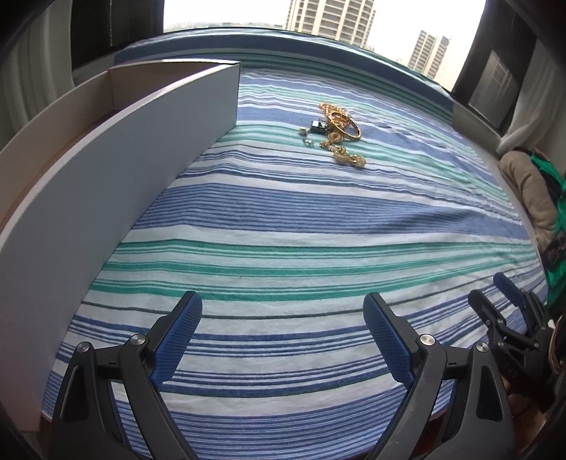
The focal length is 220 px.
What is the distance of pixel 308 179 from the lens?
24.3cm

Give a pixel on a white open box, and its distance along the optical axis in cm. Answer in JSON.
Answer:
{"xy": [117, 156], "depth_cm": 12.3}

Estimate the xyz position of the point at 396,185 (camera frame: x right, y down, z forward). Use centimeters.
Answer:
(16.0, -6.8, 26.9)

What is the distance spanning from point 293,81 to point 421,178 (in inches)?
15.49

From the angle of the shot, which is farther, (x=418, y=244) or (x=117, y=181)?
(x=418, y=244)

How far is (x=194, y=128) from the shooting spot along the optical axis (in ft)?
0.67

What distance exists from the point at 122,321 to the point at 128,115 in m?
0.15

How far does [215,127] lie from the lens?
24.3 centimetres

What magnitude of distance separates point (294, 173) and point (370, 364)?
8.25 inches

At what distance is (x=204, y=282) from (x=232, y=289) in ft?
0.07

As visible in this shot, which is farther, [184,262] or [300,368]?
[184,262]

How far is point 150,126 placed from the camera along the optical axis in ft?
0.47

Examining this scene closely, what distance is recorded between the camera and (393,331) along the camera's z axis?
7.5 cm

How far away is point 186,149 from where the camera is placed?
0.21m

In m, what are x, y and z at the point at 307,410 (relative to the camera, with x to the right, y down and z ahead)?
(0.018, 0.123, 0.115)

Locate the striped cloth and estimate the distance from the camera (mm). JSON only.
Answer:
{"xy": [318, 219], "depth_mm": 211}

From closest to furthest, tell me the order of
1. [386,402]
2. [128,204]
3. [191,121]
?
[386,402], [128,204], [191,121]

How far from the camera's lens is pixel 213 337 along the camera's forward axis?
0.448 feet

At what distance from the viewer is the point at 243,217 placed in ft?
0.65
